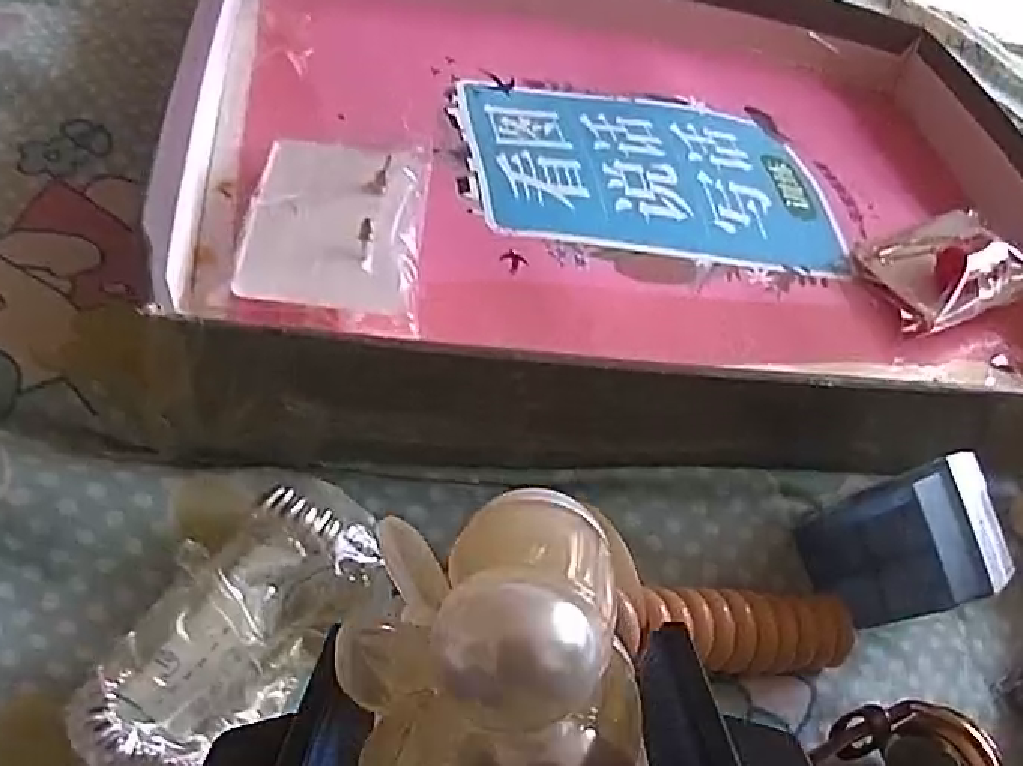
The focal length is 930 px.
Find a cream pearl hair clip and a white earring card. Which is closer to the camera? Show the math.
Cream pearl hair clip: at (520, 648), depth: about 10.5 cm
White earring card: at (332, 227), depth: about 21.3 cm
Depths: 10.5 < 21.3
Closer: cream pearl hair clip
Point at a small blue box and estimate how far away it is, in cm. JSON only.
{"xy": [911, 542], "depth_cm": 17.8}
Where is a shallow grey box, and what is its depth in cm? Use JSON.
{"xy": [655, 415], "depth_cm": 18.5}
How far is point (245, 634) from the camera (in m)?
0.149
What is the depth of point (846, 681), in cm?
19.2
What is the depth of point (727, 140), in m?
0.302
